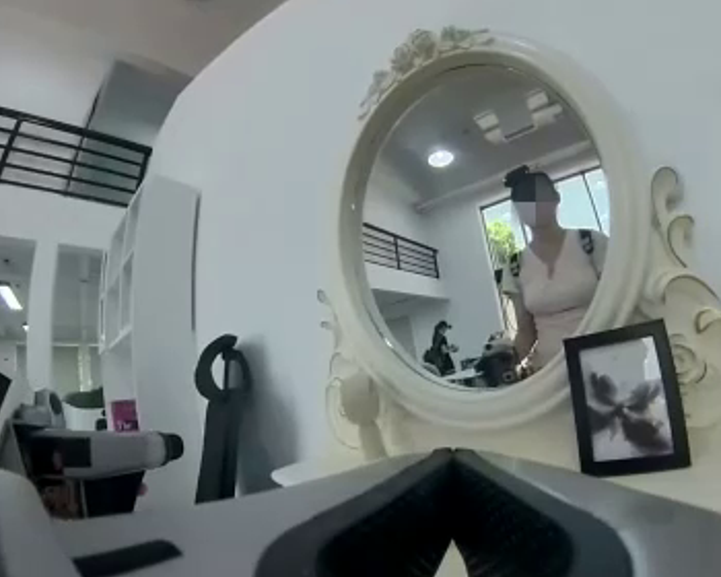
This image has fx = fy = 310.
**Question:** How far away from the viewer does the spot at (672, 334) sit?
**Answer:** 0.223 meters.

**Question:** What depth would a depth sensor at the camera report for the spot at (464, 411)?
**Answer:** 0.396 meters.

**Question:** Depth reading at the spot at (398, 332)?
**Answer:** 0.542 meters.

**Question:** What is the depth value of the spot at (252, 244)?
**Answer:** 0.993 meters.

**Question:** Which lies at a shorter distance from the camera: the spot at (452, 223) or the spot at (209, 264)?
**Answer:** The spot at (452, 223).

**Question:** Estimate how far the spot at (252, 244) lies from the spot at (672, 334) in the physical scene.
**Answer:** 1.034 meters.

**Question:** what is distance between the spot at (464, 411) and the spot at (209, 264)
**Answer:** 1.196 meters.

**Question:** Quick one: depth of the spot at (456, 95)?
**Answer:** 0.512 meters.

